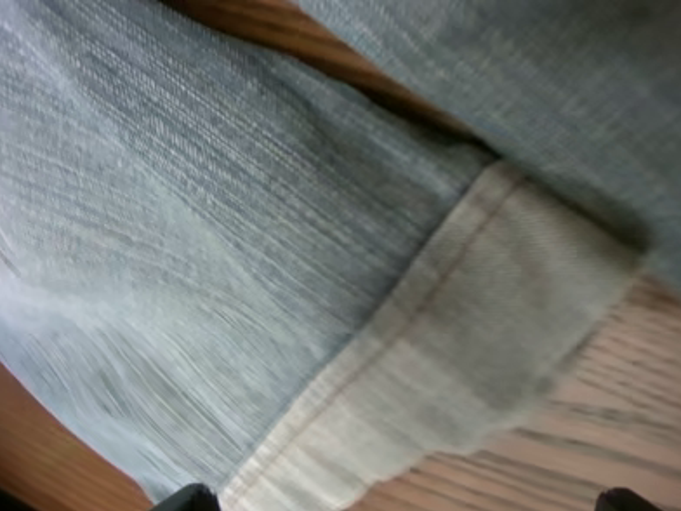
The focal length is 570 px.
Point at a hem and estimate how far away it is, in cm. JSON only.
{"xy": [428, 376], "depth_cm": 14.6}
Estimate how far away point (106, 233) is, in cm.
16.4
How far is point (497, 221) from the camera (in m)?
0.12
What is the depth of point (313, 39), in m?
0.12
